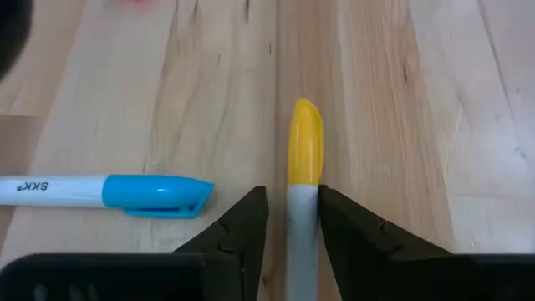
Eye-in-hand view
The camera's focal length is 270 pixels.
<question>In this picture, the blue-capped marker at (155, 192) is left of the gripper or right?
Options: left | right</question>
<answer>left</answer>
<question>To point my fingers straight at the yellow-capped marker at (305, 143), up or down in my image?
Options: up | down</question>
<answer>up</answer>
<question>In the wrist camera's image, what's the vertical gap between the blue-capped marker at (155, 192) and the gripper's pointing direction?</question>
<answer>up: 0.9 cm</answer>
<question>Work out how the tool tip must move in its own frame to touch the white barrel at (303, 226).</question>
<answer>right: 0.2 cm, down: 0.4 cm, back: 1.2 cm</answer>
<question>side-to-side offset of the yellow-capped marker at (305, 143) from fingertips</question>
<answer>right: 0.4 cm</answer>
